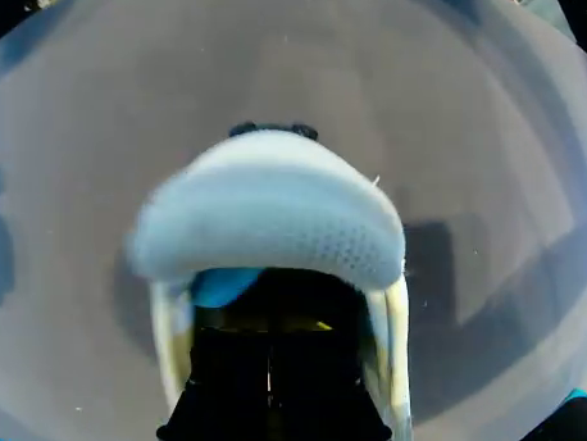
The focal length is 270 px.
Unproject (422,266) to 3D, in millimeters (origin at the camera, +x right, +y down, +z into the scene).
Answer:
(83, 30, 160)

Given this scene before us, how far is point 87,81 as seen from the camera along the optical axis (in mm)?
135

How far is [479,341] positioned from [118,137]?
0.307 metres

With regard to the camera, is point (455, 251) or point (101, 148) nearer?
point (101, 148)

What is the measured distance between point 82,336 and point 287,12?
0.277 meters

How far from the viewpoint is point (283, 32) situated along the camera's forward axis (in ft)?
0.482

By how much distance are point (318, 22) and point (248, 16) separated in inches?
1.93

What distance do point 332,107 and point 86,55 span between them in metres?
0.192

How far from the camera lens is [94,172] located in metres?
0.139

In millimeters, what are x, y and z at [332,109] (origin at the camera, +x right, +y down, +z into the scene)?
(24, -66, 152)

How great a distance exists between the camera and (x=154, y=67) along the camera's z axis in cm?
14.0

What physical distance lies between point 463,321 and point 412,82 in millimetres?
176

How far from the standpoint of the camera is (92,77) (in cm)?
13.5

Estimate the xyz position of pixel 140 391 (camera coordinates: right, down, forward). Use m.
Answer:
(-0.108, 0.129, 0.146)

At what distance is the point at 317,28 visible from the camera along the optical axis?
0.149 m

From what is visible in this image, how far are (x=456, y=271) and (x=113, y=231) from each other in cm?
22.8

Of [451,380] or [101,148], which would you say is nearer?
[101,148]

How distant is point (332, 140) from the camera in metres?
0.152

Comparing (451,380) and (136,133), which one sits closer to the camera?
(136,133)

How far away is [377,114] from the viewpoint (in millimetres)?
154

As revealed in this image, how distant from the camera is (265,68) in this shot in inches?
5.79
